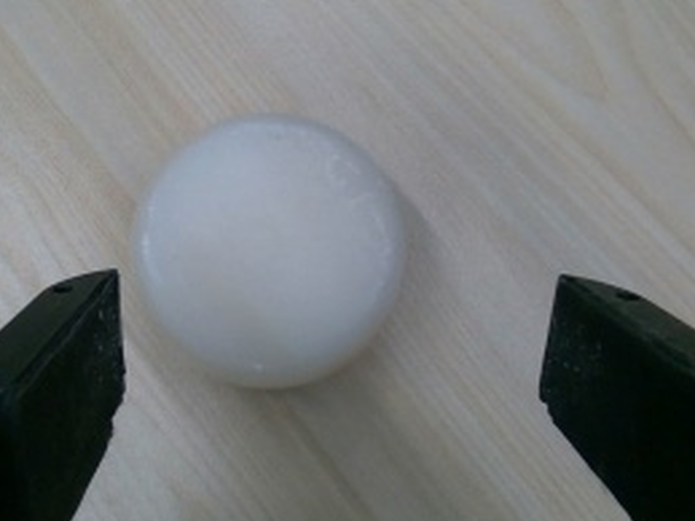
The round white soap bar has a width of 6.0 cm.
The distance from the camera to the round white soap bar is 13.1 cm.
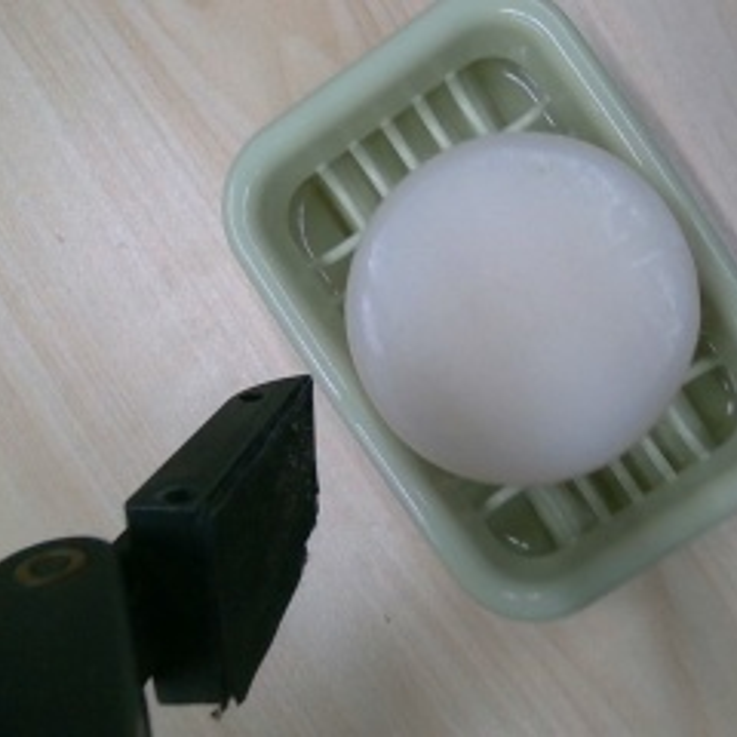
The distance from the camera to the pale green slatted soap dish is 14.8 cm.
